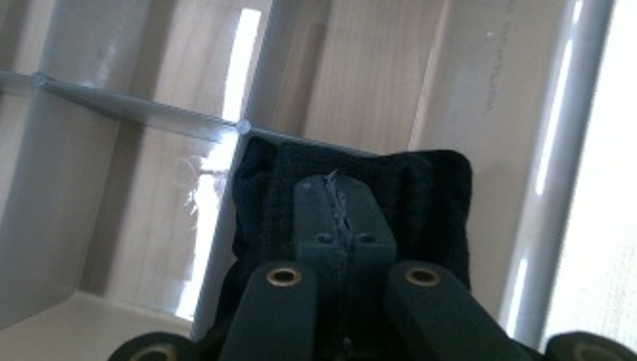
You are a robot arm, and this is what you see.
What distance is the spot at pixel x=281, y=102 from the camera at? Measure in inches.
6.3
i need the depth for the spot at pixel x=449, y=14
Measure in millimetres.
160
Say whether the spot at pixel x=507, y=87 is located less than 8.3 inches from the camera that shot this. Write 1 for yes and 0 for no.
1
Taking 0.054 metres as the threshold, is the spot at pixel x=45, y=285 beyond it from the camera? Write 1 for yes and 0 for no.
1
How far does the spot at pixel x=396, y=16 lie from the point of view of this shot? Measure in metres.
0.162
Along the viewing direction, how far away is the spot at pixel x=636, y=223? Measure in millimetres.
161
